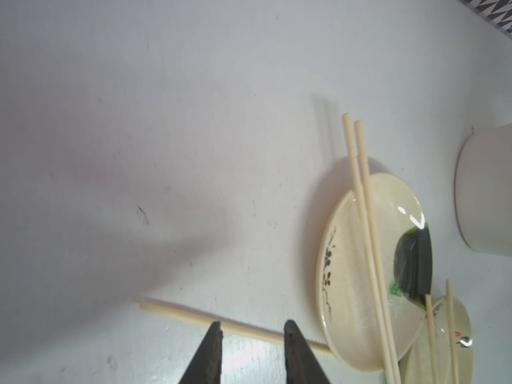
Query: Is the pale chopstick seen at x=174, y=311 leftward or rightward of the gripper?
Result: Left
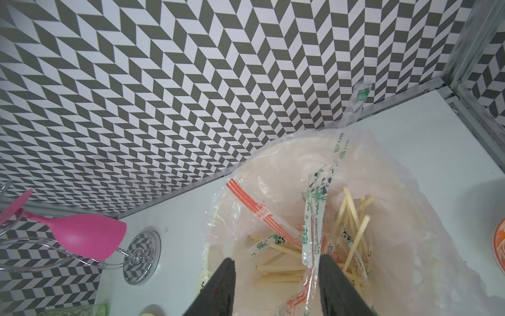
Query: Is the packaging seen at x=286, y=188 leftward or rightward of the gripper?
Result: Right
